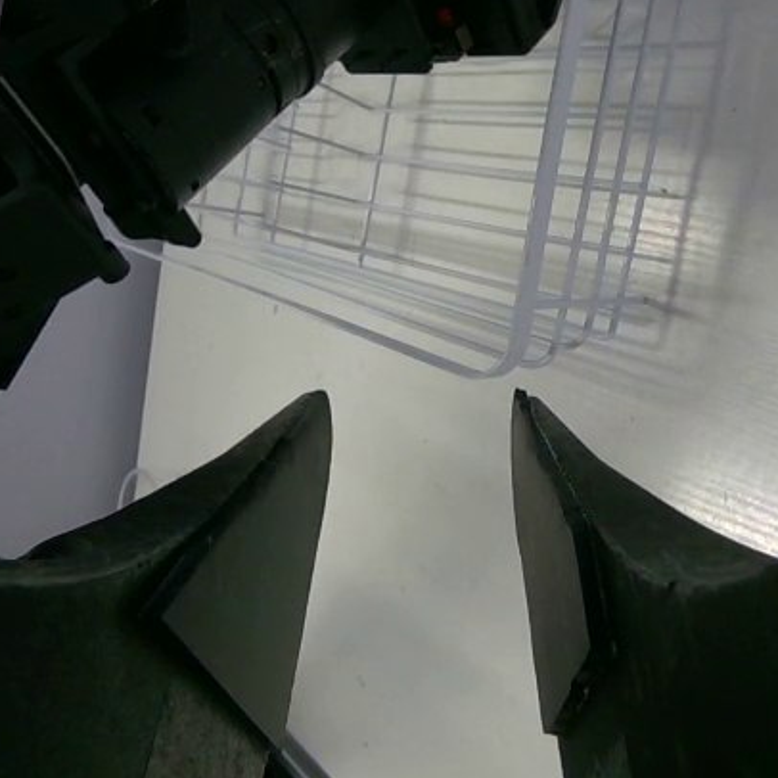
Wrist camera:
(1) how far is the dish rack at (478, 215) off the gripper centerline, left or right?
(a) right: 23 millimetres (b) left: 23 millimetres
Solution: a
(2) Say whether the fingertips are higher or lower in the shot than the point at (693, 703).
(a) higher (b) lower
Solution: a
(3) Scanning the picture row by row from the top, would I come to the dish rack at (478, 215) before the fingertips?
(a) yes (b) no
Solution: a
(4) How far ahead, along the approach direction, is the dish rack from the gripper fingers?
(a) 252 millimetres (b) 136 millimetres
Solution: a
